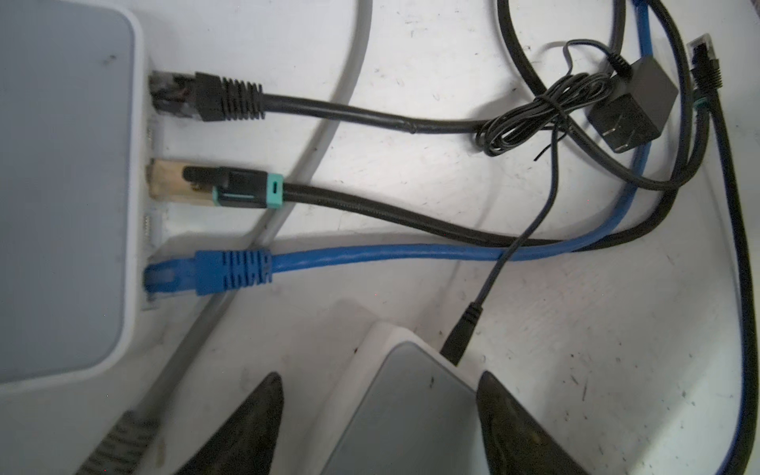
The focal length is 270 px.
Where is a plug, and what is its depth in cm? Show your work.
Pixel: (629, 117)
Edges: (612, 77), (658, 136)
Size in pixels = sqrt((658 - 612)^2 + (136 - 77)^2) = 75 px
True size ≈ 4.7 cm
Depth = focal length * true size / size in pixels = 270 * 4.7 / 75 = 16.9 cm
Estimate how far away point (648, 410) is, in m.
0.15
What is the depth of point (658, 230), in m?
0.19
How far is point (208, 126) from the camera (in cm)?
10.4
